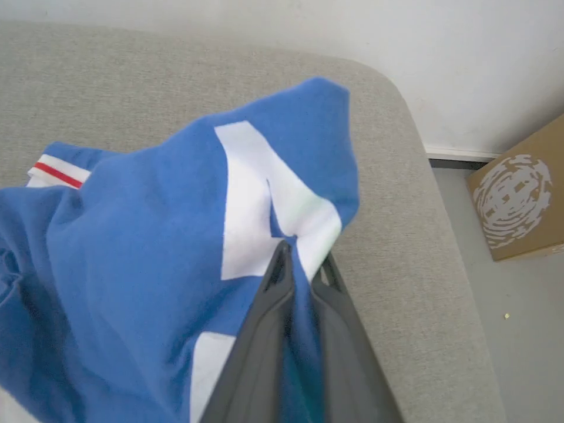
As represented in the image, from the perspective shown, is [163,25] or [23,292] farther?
[163,25]

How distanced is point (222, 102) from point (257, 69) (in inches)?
2.67

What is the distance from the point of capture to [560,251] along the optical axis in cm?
63.1

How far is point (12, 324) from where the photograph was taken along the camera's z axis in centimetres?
13.1

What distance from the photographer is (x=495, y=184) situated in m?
0.66

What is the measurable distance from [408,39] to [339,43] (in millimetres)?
104

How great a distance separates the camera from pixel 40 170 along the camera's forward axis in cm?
18.2

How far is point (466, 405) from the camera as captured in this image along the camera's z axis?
0.693 ft

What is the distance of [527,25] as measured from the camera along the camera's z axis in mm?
399

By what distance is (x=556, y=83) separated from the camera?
501 mm

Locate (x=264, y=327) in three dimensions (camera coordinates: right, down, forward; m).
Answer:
(-0.004, 0.027, 0.067)

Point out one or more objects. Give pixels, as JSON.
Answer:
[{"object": "garment", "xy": [151, 247]}]

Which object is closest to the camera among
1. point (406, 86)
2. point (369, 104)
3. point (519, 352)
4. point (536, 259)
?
point (369, 104)

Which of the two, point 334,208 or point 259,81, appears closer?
point 334,208

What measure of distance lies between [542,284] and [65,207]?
3.107 ft

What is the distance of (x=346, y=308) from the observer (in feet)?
0.24

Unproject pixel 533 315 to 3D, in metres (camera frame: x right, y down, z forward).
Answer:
(0.602, 0.251, 0.640)

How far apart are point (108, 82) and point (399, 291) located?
0.30 metres
